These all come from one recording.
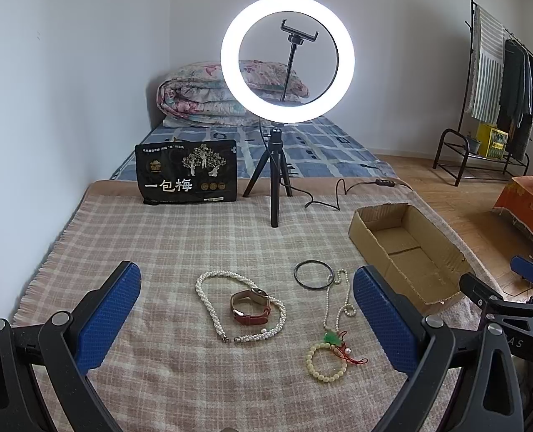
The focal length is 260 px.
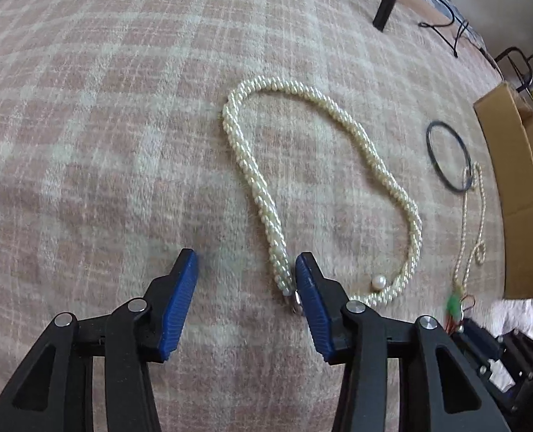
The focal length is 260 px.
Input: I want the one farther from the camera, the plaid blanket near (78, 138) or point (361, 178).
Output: point (361, 178)
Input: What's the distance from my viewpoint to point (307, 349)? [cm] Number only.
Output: 12.3
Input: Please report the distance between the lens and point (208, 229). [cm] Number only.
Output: 11.9
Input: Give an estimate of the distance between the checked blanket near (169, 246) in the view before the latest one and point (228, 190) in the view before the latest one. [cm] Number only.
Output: 20.2
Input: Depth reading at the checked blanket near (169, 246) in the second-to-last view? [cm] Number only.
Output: 46.4
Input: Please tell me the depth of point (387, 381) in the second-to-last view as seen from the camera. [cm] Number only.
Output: 27.1
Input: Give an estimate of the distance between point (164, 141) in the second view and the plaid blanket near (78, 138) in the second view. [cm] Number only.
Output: 5.0
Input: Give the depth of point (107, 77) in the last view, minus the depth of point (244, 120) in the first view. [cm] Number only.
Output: -109.6
